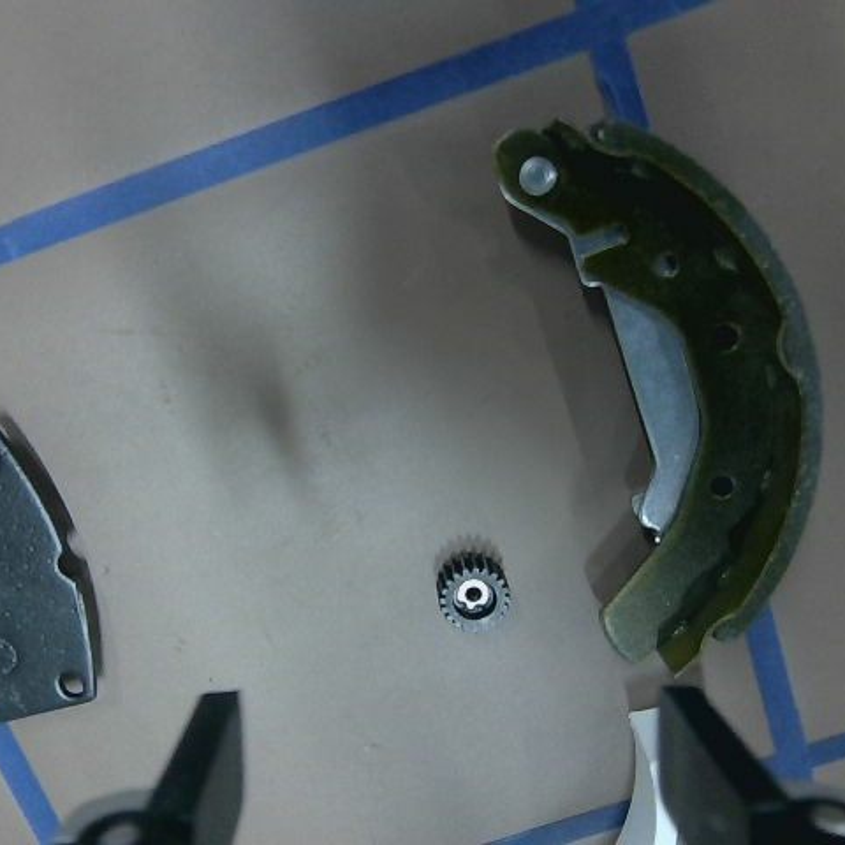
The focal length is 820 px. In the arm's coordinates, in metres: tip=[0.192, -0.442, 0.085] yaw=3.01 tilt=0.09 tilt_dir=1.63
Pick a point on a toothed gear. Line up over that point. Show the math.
Toothed gear: at (474, 597)
Going straight down, the gripper lands at: (420, 554)
Error right in the picture ≈ 0.016 m
Error up in the picture ≈ -0.013 m
Picture right, in the arm's axes = (cos(yaw), sin(yaw)) = (cos(3.01), sin(3.01)) = (-0.991, 0.131)
Picture up, in the arm's axes = (-sin(yaw), cos(yaw)) = (-0.131, -0.991)
Move = error right × picture right + error up × picture up = 0.016 × (-0.991, 0.131) + (-0.013) × (-0.131, -0.991) = (-0.014, 0.015) m
New position = tip + move = (0.192, -0.442) + (-0.014, 0.015) = (0.178, -0.427) m
Length of the move = √((-0.014)² + 0.015²) = 0.021 m
Lined up to begin with (within 0.02 m)? 0.021 ≥ 0.02, so no
